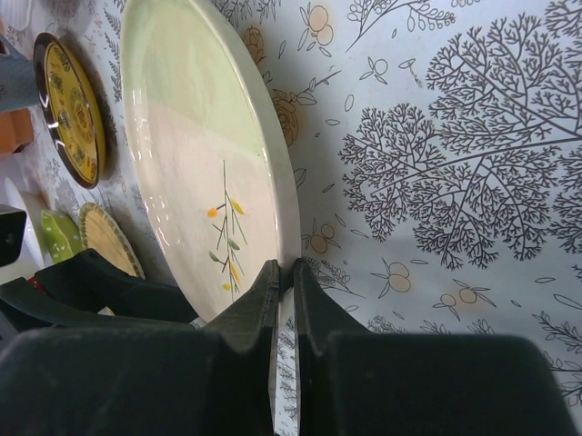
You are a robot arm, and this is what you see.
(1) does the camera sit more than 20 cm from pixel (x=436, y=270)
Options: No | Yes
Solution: No
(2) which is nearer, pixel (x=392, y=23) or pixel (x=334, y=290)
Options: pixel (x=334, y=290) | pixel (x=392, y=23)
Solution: pixel (x=392, y=23)
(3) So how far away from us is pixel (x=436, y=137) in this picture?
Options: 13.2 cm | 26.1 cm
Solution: 13.2 cm
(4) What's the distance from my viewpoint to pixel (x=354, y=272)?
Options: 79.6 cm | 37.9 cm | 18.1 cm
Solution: 18.1 cm
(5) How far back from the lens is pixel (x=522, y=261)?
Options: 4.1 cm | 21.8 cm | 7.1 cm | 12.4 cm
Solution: 12.4 cm
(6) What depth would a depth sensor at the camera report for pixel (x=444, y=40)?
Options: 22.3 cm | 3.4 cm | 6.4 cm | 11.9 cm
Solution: 11.9 cm
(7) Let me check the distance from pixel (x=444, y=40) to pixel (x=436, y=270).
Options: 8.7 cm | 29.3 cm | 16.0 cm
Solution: 8.7 cm
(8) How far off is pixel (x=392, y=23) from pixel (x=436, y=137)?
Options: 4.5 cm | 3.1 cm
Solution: 4.5 cm
